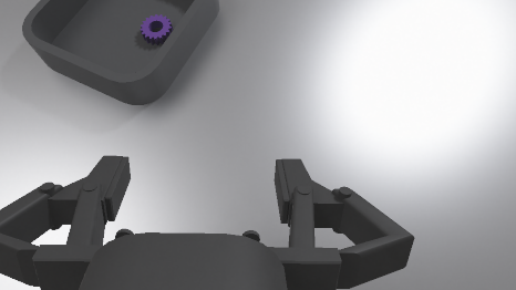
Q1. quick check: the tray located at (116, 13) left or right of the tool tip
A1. To bring the tool in line with the tray located at (116, 13), nudge it left.

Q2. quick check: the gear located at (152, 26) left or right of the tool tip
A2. To bring the tool in line with the gear located at (152, 26), nudge it left.

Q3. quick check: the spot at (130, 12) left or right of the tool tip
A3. To bring the tool in line with the spot at (130, 12), nudge it left.

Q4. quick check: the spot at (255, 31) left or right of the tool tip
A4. To bring the tool in line with the spot at (255, 31), nudge it right.

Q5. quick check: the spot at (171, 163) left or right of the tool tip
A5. To bring the tool in line with the spot at (171, 163), nudge it left.

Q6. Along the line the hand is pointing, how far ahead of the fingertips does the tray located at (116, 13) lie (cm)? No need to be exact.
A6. The remaining forward travel before the fingers are even with the tray located at (116, 13) is 20 cm.

